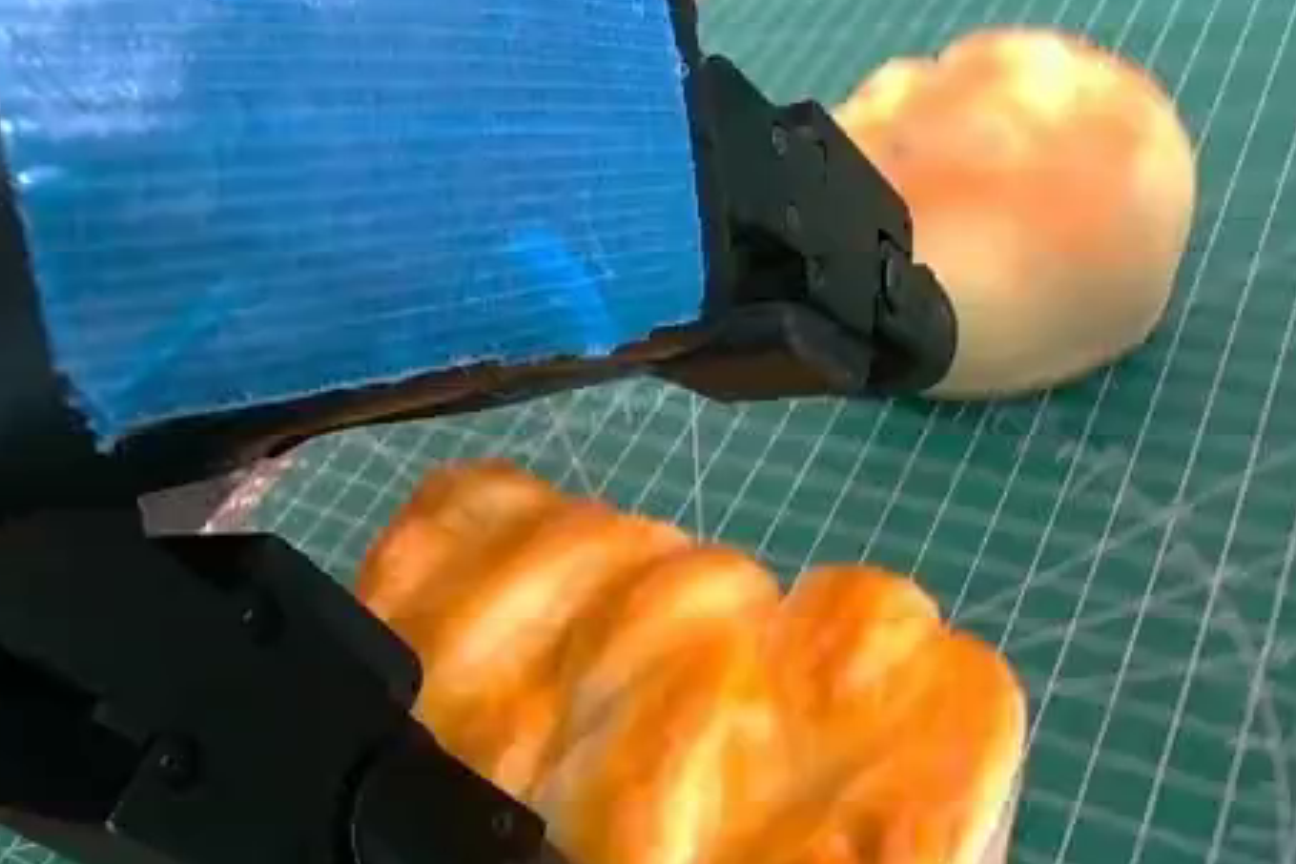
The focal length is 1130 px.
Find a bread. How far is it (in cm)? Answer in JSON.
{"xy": [1037, 155], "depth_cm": 19.5}
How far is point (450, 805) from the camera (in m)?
0.095
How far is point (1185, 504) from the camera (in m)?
0.195
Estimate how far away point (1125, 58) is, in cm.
28.3
